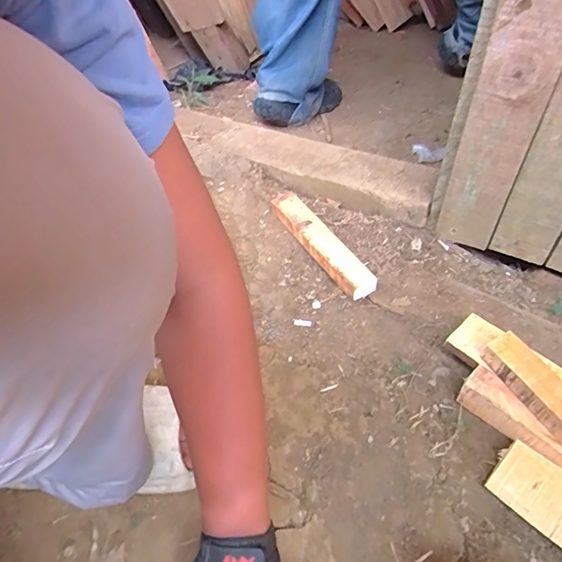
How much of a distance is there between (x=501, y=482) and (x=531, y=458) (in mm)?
41

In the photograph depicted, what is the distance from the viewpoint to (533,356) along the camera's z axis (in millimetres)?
528

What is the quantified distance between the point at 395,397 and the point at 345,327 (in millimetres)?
130

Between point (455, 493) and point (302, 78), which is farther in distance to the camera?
point (302, 78)

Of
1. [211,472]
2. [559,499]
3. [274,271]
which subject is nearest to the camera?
[211,472]

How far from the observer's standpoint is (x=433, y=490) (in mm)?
500

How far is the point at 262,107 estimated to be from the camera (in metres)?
1.08

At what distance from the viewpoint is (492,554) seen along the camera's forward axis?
0.46 meters

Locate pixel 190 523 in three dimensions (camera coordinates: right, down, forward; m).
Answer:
(-0.102, 0.274, 0.492)

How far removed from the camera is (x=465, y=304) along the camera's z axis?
662 mm

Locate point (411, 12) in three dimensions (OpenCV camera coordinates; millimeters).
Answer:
(522, -1075, 1684)

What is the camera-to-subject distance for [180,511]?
1.639 ft

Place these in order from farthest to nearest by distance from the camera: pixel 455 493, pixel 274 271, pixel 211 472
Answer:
1. pixel 274 271
2. pixel 455 493
3. pixel 211 472

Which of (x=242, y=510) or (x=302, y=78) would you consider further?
(x=302, y=78)

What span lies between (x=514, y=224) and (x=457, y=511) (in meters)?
0.43

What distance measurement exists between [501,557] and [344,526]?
165 millimetres

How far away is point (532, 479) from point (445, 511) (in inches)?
3.95

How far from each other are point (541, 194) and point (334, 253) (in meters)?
0.32

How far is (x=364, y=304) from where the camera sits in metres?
0.69

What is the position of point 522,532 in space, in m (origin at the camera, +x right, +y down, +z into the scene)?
(0.262, 0.273, 0.468)

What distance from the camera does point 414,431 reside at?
1.812 ft

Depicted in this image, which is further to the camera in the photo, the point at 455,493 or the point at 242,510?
the point at 455,493

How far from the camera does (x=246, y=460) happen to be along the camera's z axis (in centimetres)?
36.4
